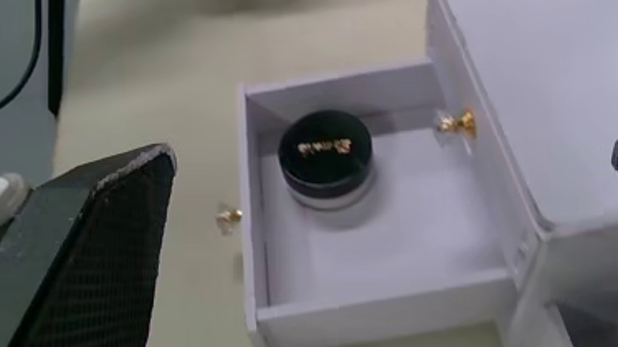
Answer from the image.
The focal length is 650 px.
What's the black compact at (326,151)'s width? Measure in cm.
Approximately 5.0 cm.
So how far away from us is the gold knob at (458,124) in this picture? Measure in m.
Roughly 0.302 m.
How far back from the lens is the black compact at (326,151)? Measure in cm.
It's 35.0 cm away.
